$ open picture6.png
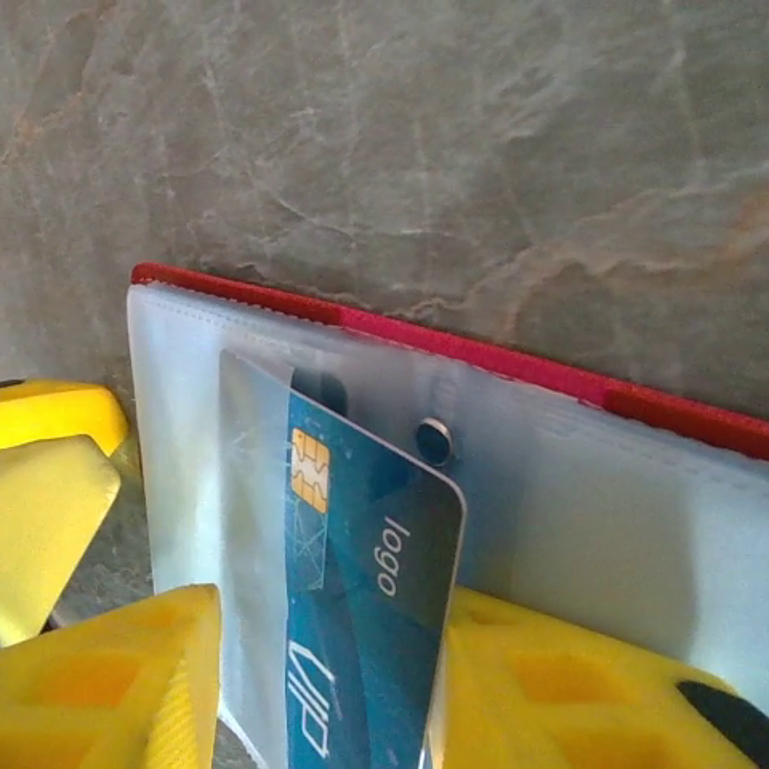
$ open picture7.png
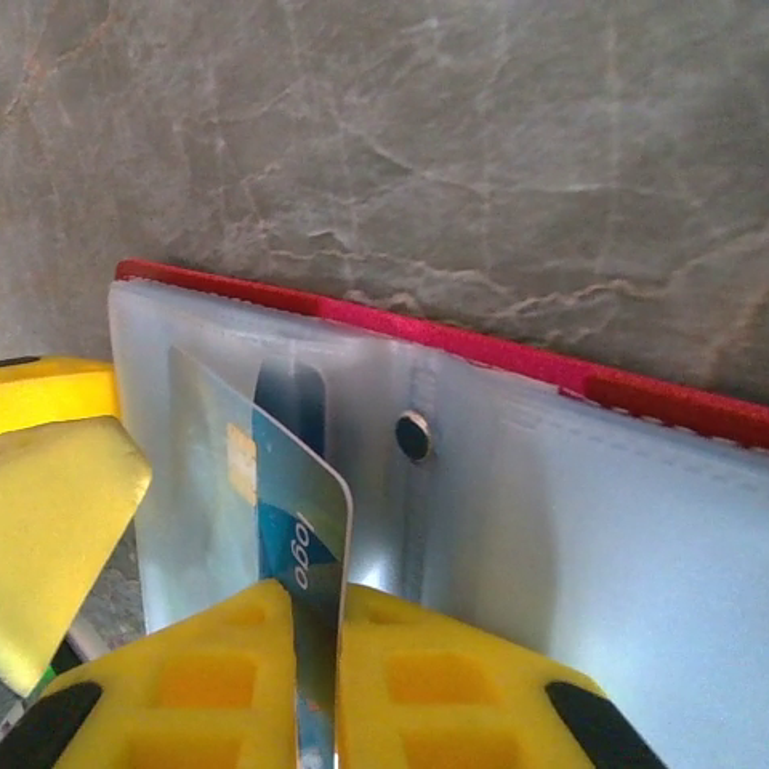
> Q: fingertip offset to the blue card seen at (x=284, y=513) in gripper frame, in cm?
left: 0.5 cm; up: 2.0 cm; back: 0.2 cm
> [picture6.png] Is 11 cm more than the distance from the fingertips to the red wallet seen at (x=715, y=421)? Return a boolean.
true
